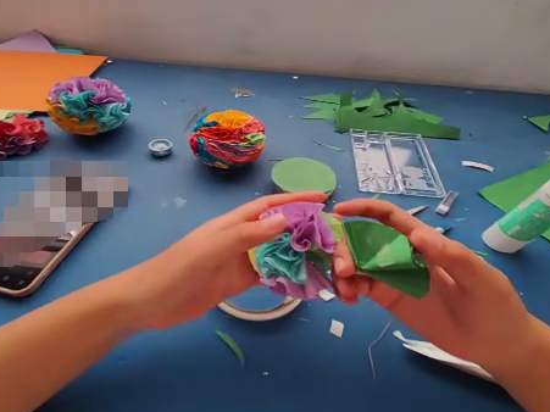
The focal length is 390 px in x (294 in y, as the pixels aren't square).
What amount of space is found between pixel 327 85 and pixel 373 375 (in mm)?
467

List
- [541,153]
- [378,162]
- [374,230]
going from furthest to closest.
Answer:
[541,153]
[378,162]
[374,230]

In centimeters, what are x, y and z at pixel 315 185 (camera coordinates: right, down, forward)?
(3.9, -2.9, 38.1)

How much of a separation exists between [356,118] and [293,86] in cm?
13.7

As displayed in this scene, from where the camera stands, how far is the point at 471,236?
381 millimetres

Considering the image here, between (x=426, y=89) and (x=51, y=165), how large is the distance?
1.804 ft

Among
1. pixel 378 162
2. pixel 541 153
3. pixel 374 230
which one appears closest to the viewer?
pixel 374 230

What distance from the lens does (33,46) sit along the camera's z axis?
0.567 meters

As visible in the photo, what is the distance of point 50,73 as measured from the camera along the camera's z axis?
53.0 cm

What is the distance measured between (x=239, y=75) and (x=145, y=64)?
160 mm

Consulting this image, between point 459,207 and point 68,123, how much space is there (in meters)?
0.423

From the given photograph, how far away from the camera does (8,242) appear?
31.2cm

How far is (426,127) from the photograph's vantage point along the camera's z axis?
489mm

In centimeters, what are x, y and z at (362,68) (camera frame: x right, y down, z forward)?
(13.5, -28.2, 56.5)

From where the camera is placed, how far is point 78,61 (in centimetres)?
54.8

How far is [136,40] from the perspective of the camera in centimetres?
55.3

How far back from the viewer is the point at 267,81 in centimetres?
55.8

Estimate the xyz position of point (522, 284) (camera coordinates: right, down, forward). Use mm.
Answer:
(205, 81, 360)

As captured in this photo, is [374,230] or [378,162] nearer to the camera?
[374,230]

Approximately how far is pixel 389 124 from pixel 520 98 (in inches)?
11.08

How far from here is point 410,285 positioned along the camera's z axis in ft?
0.679
